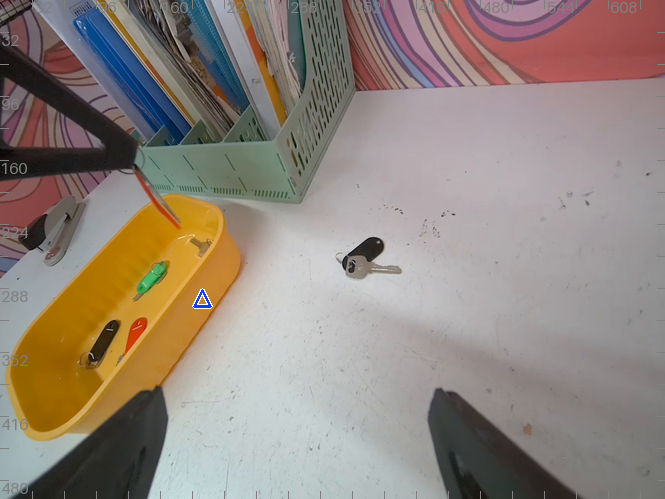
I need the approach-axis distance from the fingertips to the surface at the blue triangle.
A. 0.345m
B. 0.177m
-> B
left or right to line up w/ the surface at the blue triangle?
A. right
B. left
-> B
